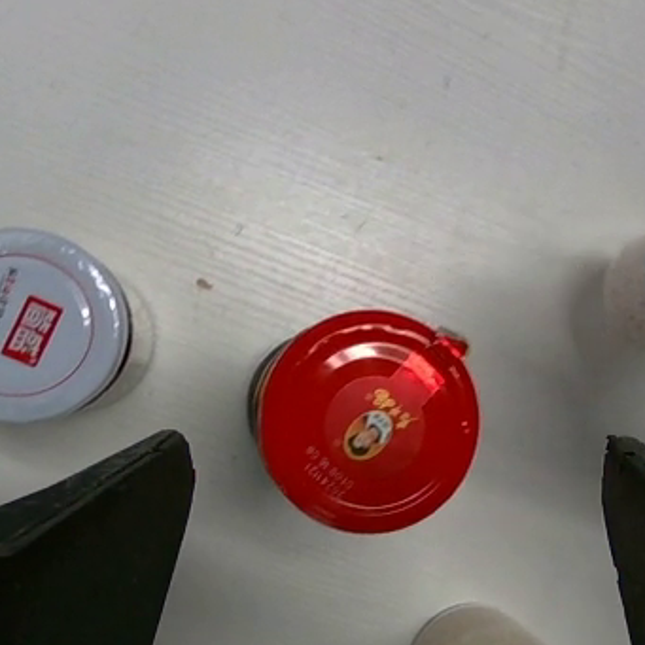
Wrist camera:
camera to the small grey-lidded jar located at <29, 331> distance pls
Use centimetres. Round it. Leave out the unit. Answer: 23
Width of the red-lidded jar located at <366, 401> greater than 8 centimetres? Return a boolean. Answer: False
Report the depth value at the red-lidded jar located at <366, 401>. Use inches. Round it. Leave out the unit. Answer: 8
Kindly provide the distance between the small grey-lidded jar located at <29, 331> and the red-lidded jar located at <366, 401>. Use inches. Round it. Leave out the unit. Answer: 4
